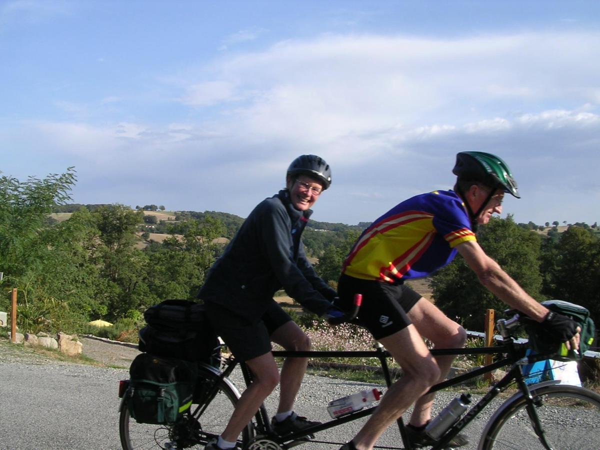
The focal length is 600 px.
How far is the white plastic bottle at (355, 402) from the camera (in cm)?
353.7
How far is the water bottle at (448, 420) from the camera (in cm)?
341.0
